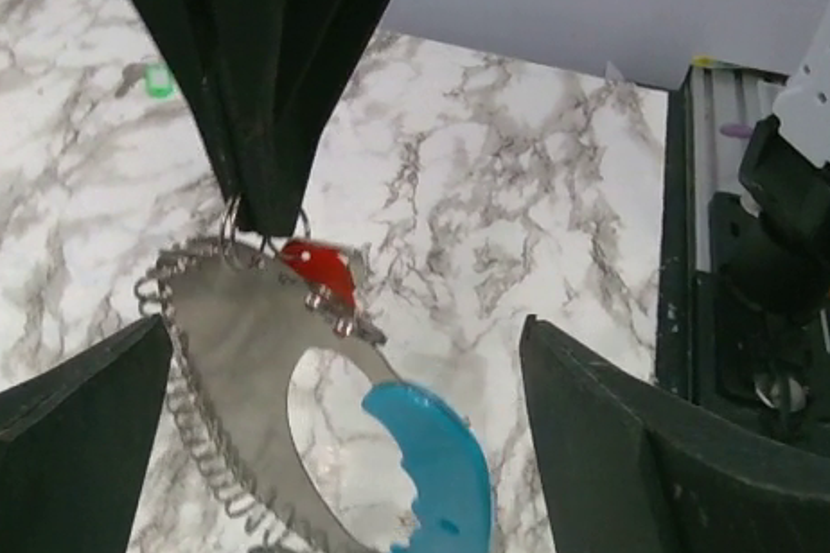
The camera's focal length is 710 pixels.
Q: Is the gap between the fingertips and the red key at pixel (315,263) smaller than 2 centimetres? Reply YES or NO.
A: NO
